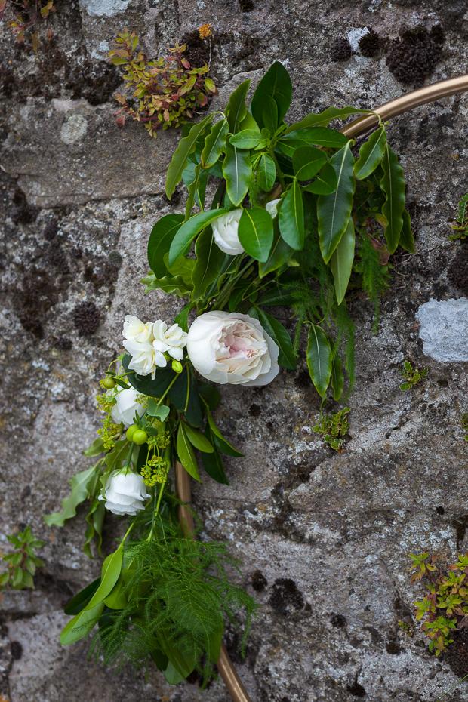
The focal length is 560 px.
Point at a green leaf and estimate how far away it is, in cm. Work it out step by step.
Location: (337, 203)
Opposite edges: (324, 260), (349, 143)
Size in pixels = sqrt((349 - 324)^2 + (260 - 143)^2) = 120 px
Physical size ≈ 9.8 cm
Depth = focal length * physical size / size in pixels = 560 * 9.8 / 120 = 45.7 cm
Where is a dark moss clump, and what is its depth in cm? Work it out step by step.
Location: (413, 56)
Opposite edges: (397, 78), (429, 34)
Size in pixels = sqrt((429 - 397)^2 + (78 - 34)^2) = 54 px
Physical size ≈ 4.9 cm
Depth = focal length * physical size / size in pixels = 560 * 4.9 / 54 = 50.8 cm
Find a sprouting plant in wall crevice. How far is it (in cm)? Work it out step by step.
Location: (159, 86)
Opposite edges: (108, 55), (204, 106)
Size in pixels = sqrt((204 - 108)^2 + (106 - 55)^2) = 109 px
Physical size ≈ 10.9 cm
Depth = focal length * physical size / size in pixels = 560 * 10.9 / 109 = 56.0 cm
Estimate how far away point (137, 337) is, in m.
0.503
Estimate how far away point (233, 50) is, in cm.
55.5
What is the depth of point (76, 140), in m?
0.619
